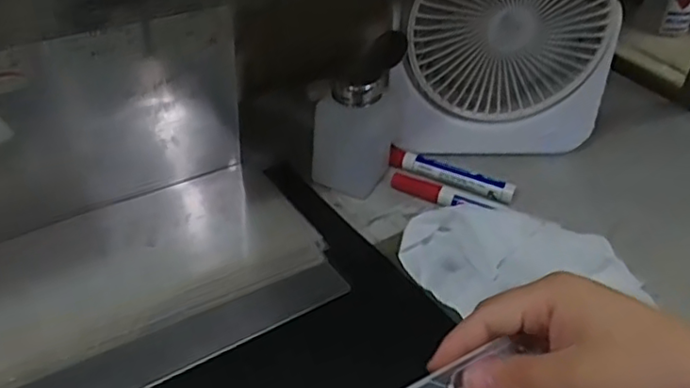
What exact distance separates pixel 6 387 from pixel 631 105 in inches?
23.37

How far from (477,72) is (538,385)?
0.301 meters

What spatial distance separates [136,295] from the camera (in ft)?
1.420

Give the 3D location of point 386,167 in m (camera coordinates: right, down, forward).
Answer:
(0.036, -0.023, 0.553)

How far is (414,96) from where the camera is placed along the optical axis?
0.557m

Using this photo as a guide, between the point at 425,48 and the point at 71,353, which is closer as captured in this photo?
the point at 71,353

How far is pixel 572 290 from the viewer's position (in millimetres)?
322

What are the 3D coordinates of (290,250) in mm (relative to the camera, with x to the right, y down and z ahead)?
(-40, 42, 475)

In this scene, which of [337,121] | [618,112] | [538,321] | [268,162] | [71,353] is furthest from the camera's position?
[618,112]

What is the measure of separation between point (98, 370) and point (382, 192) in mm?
260

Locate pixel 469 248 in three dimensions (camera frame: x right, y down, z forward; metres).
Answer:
(0.092, 0.040, 0.470)

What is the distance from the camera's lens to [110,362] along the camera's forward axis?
0.393m

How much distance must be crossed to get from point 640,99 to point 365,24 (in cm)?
29.3

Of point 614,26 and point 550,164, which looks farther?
point 550,164

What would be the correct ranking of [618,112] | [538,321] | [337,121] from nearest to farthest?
[538,321] → [337,121] → [618,112]

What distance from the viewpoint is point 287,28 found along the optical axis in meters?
0.680

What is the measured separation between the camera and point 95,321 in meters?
0.415

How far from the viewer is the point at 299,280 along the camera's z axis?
451 mm

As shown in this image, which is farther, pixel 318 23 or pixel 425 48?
pixel 318 23

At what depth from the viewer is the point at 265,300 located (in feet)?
1.440

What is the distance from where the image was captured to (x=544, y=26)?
0.517 metres

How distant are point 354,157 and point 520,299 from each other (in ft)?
0.725

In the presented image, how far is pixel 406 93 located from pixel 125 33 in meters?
0.237
